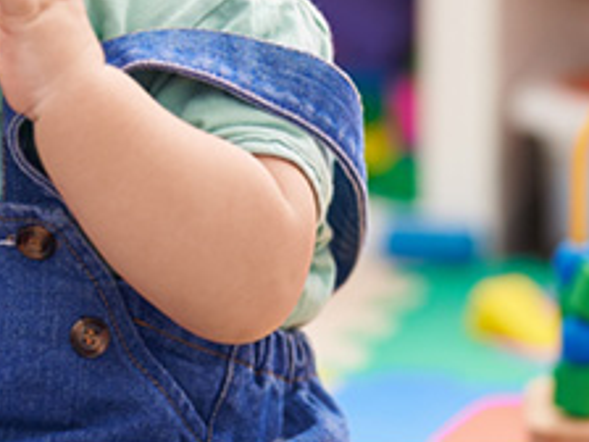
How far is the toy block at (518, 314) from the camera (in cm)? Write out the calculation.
Opposite edges: (465, 318), (560, 318)
True size ≈ 4.7 cm
Apparent size = 560 − 465 = 95 px
Focal length ≈ 2960 px
Distance from the camera = focal length × true size / apparent size = 2960 × 4.7 / 95 = 146.4 cm
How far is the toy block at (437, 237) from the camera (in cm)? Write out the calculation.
Opposite edges: (384, 235), (479, 248)
True size ≈ 5.4 cm
Apparent size = √((479 − 384)² + (248 − 235)²) = 96 px
Distance from the camera = focal length × true size / apparent size = 2960 × 5.4 / 96 = 166.5 cm
